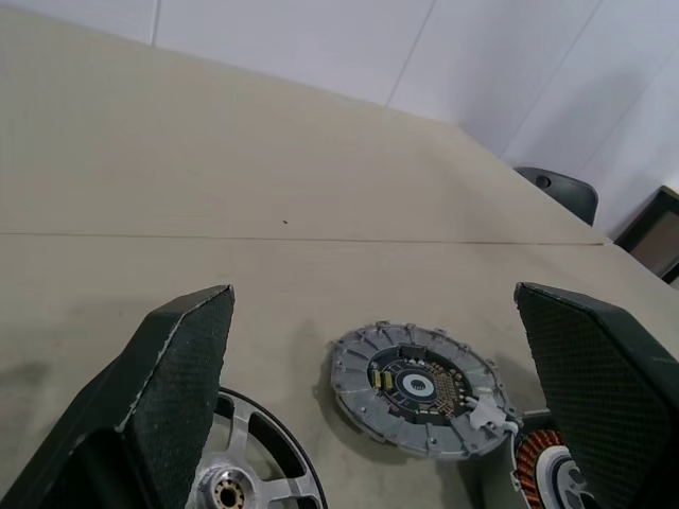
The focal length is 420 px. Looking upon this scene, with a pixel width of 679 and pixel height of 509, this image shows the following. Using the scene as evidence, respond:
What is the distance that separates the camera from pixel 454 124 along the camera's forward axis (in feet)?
2.760

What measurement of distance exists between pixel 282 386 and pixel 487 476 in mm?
98

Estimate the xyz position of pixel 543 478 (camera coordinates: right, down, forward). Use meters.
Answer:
(0.086, 0.094, 0.178)

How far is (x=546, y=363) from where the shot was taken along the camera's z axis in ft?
0.301

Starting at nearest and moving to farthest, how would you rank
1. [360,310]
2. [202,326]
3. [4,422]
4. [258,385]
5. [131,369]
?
[131,369] < [202,326] < [4,422] < [258,385] < [360,310]

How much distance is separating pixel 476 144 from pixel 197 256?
65.2cm

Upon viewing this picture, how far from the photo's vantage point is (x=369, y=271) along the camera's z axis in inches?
11.40

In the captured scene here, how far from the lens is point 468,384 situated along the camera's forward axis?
20.9 cm

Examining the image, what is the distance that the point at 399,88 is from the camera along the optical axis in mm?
751

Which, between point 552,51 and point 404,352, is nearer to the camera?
point 404,352

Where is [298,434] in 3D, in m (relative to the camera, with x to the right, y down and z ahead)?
(-0.018, 0.074, 0.175)

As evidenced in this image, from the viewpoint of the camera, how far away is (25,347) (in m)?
0.160

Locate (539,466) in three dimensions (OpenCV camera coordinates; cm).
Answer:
(8.7, 9.1, 18.3)

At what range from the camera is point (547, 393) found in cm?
9.2

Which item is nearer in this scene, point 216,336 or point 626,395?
point 626,395

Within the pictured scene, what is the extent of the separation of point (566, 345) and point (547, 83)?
0.937 m

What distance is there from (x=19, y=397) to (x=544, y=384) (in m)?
0.170

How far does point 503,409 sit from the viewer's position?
196 mm

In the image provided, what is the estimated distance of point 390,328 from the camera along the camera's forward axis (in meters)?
0.236

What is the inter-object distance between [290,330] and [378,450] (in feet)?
0.237

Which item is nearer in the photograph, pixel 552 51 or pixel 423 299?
pixel 423 299

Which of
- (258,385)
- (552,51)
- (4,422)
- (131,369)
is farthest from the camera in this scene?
(552,51)
